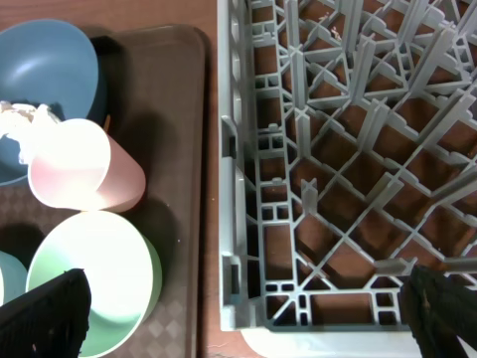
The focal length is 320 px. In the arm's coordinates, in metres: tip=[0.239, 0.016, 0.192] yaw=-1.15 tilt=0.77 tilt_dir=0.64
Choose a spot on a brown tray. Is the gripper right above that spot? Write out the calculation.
Brown tray: at (152, 58)
Where the gripper would land: (288, 289)
Gap right in the image ≈ -0.150 m
Gap up in the image ≈ 0.259 m
Image right, in the arm's axes = (cos(yaw), sin(yaw)) = (cos(-1.15), sin(-1.15)) = (0.408, -0.913)
Image up, in the arm's axes = (-sin(yaw), cos(yaw)) = (0.913, 0.408)
Move = gap right × image right + gap up × image up = -0.150 × (0.408, -0.913) + 0.259 × (0.913, 0.408) = (0.175, 0.243) m
Goal = tip + move = (0.239, 0.016) + (0.175, 0.243) = (0.414, 0.259) m
Distance to move = √(0.175² + 0.243²) = 0.299 m
Lined up (within 0.02 m)? 0.299 ≥ 0.02, so no
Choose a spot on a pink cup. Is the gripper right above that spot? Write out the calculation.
Pink cup: at (86, 177)
Where the gripper would land: (288, 289)
Gap right in the image ≈ -0.177 m
Gap up in the image ≈ 0.097 m
Image right, in the arm's axes = (cos(yaw), sin(yaw)) = (cos(-1.15), sin(-1.15)) = (0.408, -0.913)
Image up, in the arm's axes = (-sin(yaw), cos(yaw)) = (0.913, 0.408)
Move = gap right × image right + gap up × image up = -0.177 × (0.408, -0.913) + 0.097 × (0.913, 0.408) = (0.016, 0.201) m
Goal = tip + move = (0.239, 0.016) + (0.016, 0.201) = (0.255, 0.217) m
Distance to move = √(0.016² + 0.201²) = 0.202 m
Lined up (within 0.02 m)? 0.202 ≥ 0.02, so no
